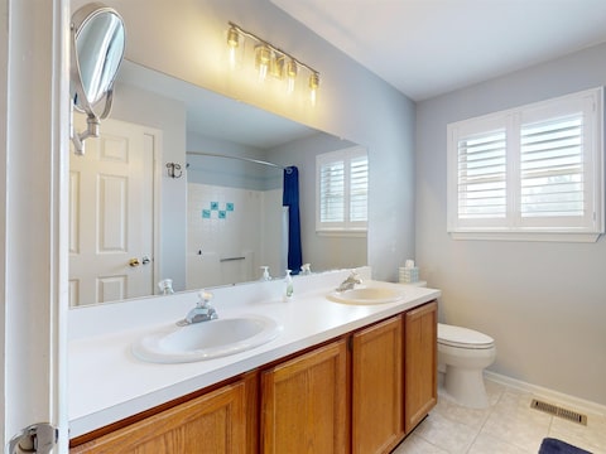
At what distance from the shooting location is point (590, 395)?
74.3 inches

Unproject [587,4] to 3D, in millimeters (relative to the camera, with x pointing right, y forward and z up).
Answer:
(1549, 1550, 1208)

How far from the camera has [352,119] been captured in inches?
87.2

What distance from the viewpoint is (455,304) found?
251 centimetres

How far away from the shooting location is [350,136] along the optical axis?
7.19 feet

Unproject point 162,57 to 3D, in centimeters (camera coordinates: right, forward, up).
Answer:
(-58, 134, 71)

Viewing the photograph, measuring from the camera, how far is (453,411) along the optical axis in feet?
6.43

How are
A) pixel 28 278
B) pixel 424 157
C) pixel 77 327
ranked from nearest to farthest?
pixel 28 278
pixel 77 327
pixel 424 157

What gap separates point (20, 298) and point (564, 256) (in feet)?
8.78

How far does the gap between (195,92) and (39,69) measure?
1163mm

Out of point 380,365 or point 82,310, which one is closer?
point 82,310

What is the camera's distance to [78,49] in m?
0.83

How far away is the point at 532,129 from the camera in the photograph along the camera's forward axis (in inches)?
83.4

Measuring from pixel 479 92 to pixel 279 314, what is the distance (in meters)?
2.36

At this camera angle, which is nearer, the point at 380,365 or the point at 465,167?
the point at 380,365

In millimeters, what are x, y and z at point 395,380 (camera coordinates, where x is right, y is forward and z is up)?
(487, 1553, -792)

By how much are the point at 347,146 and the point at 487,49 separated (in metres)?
1.13

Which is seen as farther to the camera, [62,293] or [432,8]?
[432,8]

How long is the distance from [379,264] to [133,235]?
1.73 m

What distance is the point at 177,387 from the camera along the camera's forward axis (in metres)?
0.81

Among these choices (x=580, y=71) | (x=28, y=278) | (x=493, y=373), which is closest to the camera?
(x=28, y=278)

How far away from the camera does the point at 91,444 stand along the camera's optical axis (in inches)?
27.7

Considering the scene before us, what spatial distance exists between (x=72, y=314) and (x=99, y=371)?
34 centimetres
